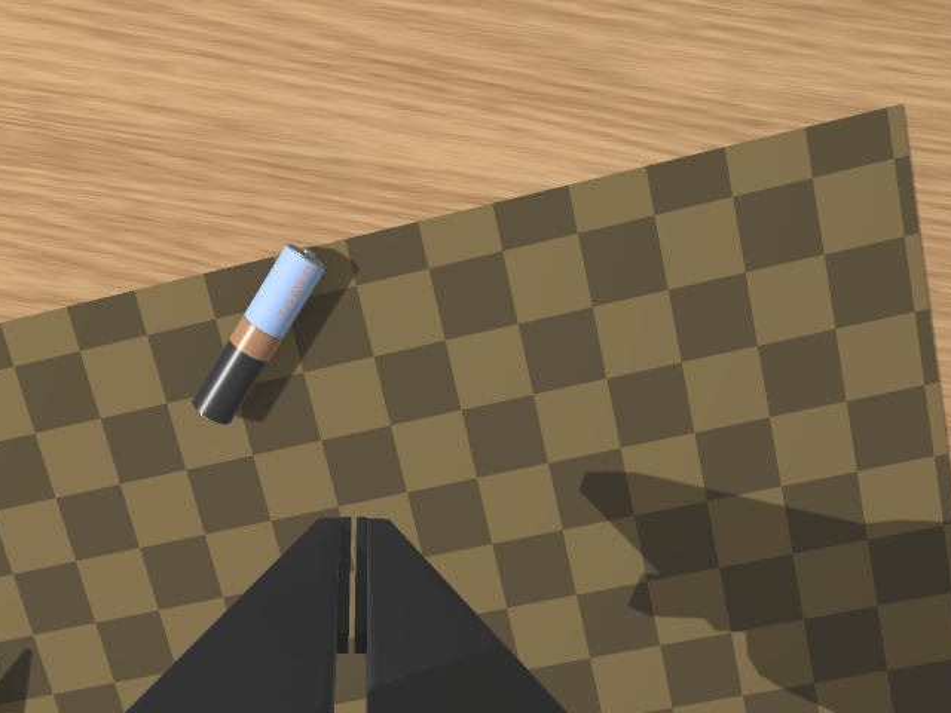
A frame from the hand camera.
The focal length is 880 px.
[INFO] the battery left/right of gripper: Left
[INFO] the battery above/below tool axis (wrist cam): 13 millimeters up
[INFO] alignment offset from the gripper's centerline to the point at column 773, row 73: 91 millimeters to the right, 66 millimeters up
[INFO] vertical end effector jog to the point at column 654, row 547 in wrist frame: 39 millimeters down
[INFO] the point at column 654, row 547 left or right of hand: Right
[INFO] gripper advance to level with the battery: 53 millimeters
